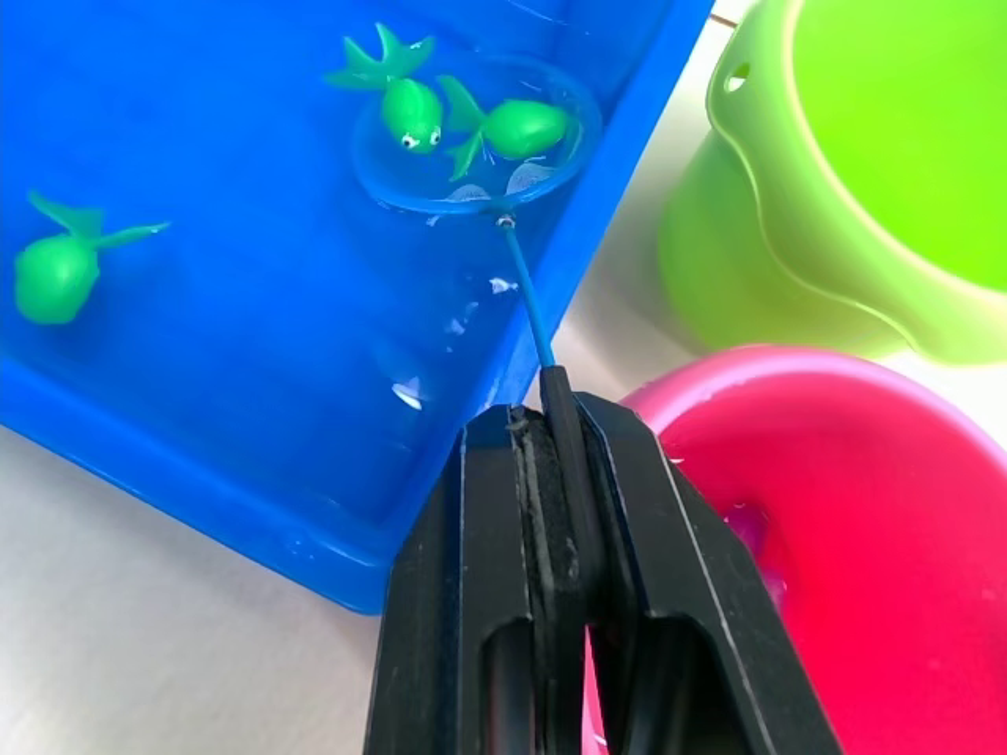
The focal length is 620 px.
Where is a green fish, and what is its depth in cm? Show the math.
Pixel: (520, 126)
Edge pixels: (449, 128), (561, 112)
Size in pixels = √((561 − 449)² + (128 − 112)²) = 113 px
Actual size ≈ 3.7 cm
Distance from the camera = focal length × actual size ÷ size in pixels = 620 × 3.7 ÷ 113 = 20.3 cm
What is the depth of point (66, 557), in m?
0.163
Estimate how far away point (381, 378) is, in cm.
18.2
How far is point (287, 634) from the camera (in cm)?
16.8
